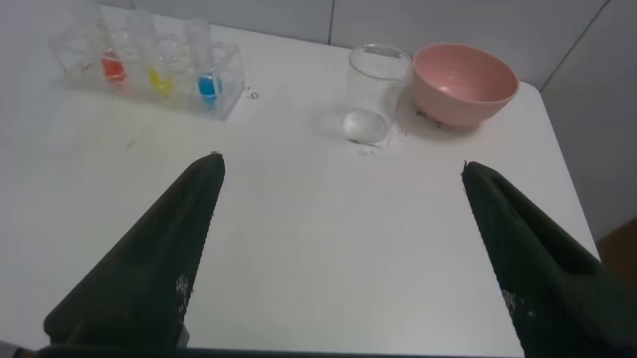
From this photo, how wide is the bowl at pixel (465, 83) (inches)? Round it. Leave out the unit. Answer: 6
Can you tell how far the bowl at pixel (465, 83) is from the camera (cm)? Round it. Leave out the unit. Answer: 51
